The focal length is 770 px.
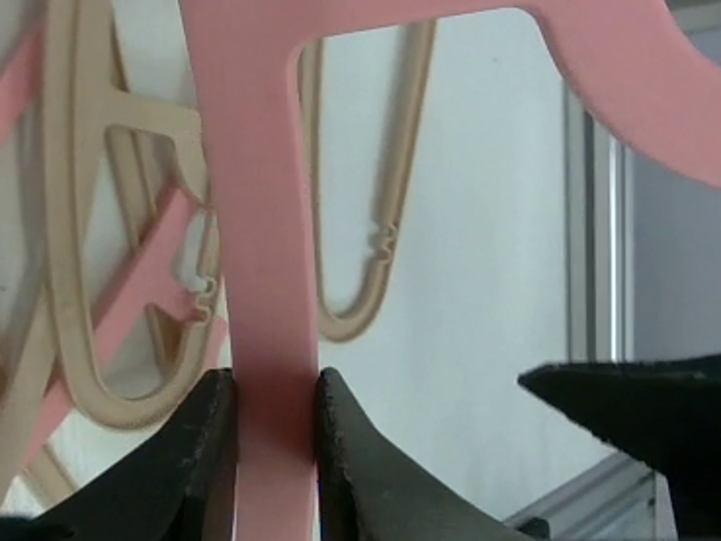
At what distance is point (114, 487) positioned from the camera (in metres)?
0.086

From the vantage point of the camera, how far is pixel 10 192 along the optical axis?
314 millimetres

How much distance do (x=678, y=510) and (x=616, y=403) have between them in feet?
0.187

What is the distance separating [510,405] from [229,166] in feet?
1.748

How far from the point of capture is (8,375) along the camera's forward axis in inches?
12.31

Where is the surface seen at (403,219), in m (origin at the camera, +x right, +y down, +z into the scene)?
(0.026, -0.033, 0.504)

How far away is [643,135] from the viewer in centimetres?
12.1

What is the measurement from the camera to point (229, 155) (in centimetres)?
12.2

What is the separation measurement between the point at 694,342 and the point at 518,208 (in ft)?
0.876

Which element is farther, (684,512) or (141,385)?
(141,385)

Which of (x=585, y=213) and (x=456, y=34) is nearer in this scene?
(x=456, y=34)

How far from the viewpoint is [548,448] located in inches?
26.31

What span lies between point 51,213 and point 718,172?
0.850 ft

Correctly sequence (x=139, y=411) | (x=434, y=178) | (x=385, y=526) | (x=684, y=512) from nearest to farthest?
(x=385, y=526), (x=684, y=512), (x=139, y=411), (x=434, y=178)

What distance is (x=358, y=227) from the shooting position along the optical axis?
479 millimetres

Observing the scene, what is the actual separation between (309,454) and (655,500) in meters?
0.792

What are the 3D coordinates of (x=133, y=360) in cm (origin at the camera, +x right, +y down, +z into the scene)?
(-11.1, 4.4, 36.3)

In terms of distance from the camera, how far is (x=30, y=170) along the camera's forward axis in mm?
318

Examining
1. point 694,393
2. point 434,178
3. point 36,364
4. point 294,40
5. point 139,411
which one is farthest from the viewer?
point 434,178

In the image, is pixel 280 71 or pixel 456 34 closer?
pixel 280 71

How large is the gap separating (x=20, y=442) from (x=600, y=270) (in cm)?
50.0

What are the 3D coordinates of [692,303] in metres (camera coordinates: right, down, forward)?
(0.307, 0.032, 0.751)

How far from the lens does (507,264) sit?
0.602 metres
